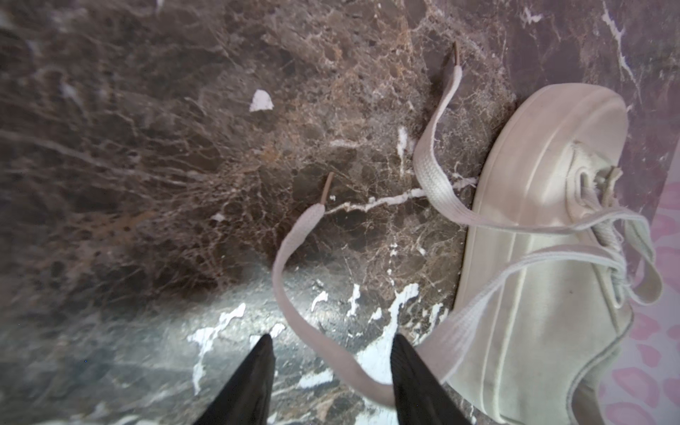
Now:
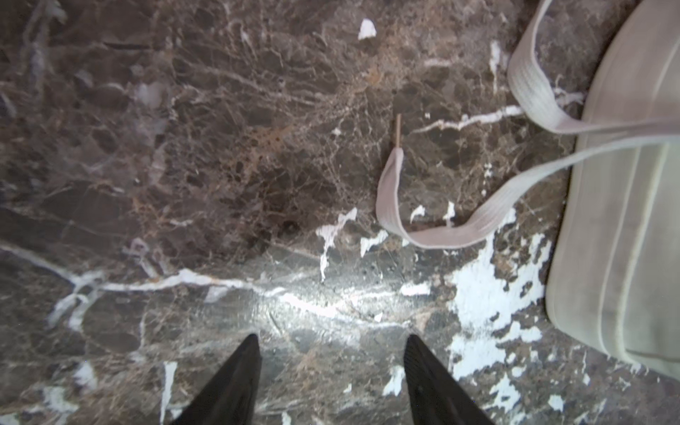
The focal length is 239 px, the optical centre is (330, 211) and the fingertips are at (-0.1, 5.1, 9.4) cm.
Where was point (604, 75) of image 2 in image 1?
[491, 167]
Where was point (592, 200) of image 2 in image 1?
[479, 277]
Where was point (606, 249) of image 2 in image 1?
[488, 324]
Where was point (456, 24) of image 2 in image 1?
[364, 106]
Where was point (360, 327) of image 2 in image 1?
out of view
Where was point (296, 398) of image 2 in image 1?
out of view
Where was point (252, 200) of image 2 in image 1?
[81, 312]
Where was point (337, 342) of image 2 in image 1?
out of view
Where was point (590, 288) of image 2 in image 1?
[476, 358]
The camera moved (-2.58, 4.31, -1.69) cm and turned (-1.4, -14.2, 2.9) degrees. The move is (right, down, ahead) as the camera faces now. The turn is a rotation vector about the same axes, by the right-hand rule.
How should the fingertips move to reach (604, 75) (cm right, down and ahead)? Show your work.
Same point in image 1: (491, 167)
Lens distortion: small, but non-square pixels can throw off triangulation
Depth by eye ≈ 16.2 cm
Right of the camera ≈ 18.6 cm
Down from the camera ≈ -8.7 cm
From the fingertips = (right, down, depth) − fingertips = (18.6, -8.7, 16.2) − (-0.1, 5.1, 9.4) = (18.7, -13.8, 6.8) cm
If I closed now, would that point be between the fingertips? no
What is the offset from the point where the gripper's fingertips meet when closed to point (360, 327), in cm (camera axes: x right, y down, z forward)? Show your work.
Same point in image 1: out of view, so can't triangulate
Depth by eye ≈ 15.9 cm
Right of the camera ≈ 1.9 cm
Down from the camera ≈ 7.2 cm
From the fingertips = (right, down, depth) − fingertips = (1.9, 7.2, 15.9) − (-0.1, 5.1, 9.4) = (2.0, 2.1, 6.5) cm
If I closed now, would that point be between the fingertips? no
